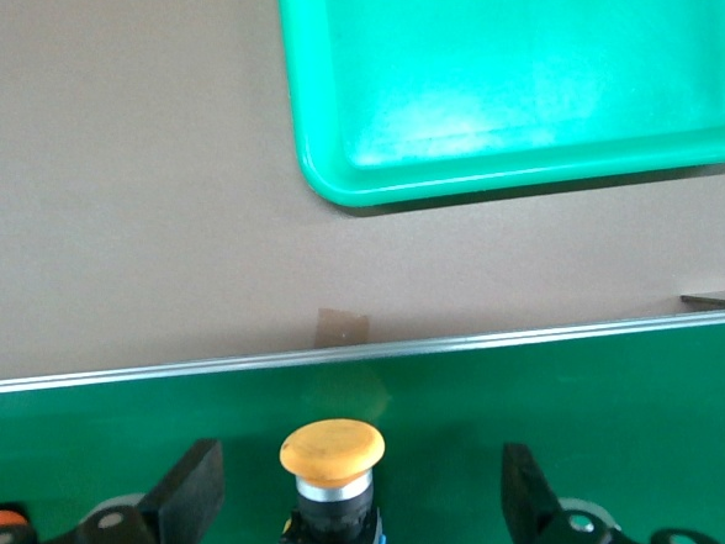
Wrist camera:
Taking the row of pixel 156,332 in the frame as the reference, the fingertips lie below it.
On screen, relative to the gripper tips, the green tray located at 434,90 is higher.
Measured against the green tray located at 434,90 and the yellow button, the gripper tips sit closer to the yellow button.
